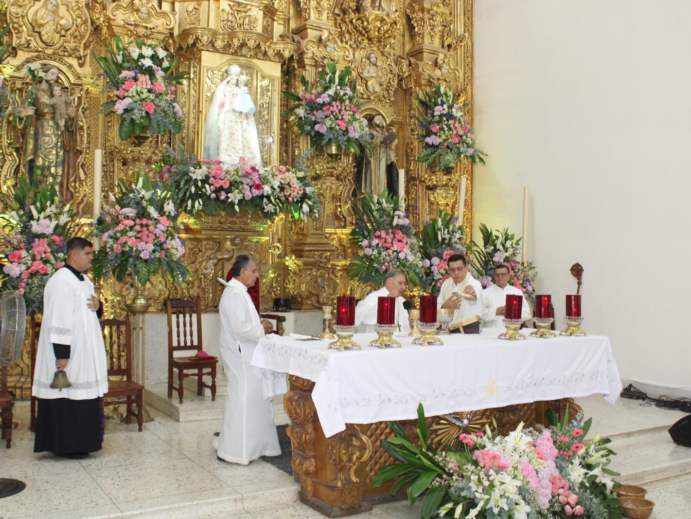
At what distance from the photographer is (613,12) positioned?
9227 mm

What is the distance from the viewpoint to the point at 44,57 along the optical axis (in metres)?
8.45

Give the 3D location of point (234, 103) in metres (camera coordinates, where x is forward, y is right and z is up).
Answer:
(9.45, -1.48, 2.07)

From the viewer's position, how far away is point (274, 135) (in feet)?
32.4

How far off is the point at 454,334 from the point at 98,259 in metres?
3.71

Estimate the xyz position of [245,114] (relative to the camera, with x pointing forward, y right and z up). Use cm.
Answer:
(953, -135, 194)

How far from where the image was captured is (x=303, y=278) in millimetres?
10021

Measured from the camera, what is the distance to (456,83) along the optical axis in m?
11.5

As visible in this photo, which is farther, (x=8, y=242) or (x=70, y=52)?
(x=70, y=52)

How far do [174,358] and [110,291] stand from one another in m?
1.47

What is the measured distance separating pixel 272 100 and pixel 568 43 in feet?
13.6

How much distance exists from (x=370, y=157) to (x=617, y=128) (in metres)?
3.45

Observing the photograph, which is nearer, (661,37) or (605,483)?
(605,483)

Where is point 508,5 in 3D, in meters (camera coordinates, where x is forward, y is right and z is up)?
(10.87, 2.47, 3.86)

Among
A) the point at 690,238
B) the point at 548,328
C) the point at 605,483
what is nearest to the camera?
the point at 605,483

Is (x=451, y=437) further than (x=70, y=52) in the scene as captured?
No

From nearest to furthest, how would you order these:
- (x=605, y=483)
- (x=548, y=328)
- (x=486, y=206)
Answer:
(x=605, y=483) < (x=548, y=328) < (x=486, y=206)

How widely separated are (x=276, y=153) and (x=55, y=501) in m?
6.14

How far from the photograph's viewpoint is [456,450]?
457 centimetres

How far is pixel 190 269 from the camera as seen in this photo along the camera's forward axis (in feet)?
30.7

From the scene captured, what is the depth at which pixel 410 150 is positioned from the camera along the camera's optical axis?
11284mm

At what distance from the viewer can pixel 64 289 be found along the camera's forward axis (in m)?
5.62

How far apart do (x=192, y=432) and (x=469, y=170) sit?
6.68m
